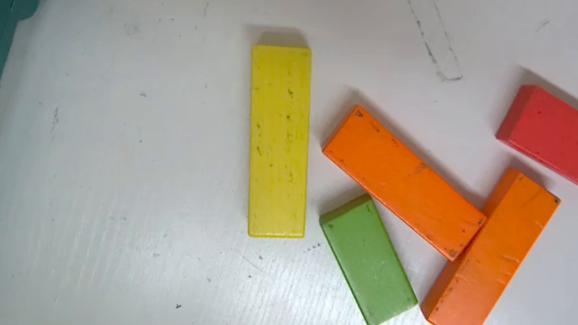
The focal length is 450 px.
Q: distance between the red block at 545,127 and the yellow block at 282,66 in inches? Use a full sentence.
A straight line from the red block at 545,127 to the yellow block at 282,66 would be 5.3in long.

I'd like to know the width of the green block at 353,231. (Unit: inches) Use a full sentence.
The physical width of the green block at 353,231 comes out to 1.1in.

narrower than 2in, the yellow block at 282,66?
Yes

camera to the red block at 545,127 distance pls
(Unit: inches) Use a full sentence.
The distance between the lens and the red block at 545,127 is 8.9in.

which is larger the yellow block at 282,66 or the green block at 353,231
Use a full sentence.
By real-world size, the winner out of the yellow block at 282,66 and the green block at 353,231 is the yellow block.

